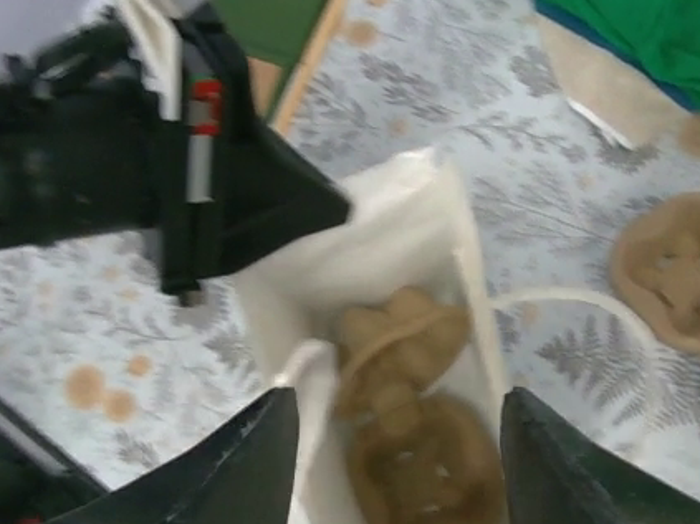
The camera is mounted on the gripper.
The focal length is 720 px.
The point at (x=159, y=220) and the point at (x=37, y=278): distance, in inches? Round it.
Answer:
19 in
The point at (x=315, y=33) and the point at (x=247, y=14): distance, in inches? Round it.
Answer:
3 in
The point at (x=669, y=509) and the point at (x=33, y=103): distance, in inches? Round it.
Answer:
9 in
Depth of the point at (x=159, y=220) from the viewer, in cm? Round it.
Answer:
26 cm
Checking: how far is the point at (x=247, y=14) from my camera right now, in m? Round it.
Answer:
0.70 m
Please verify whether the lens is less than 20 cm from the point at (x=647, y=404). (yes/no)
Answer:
no
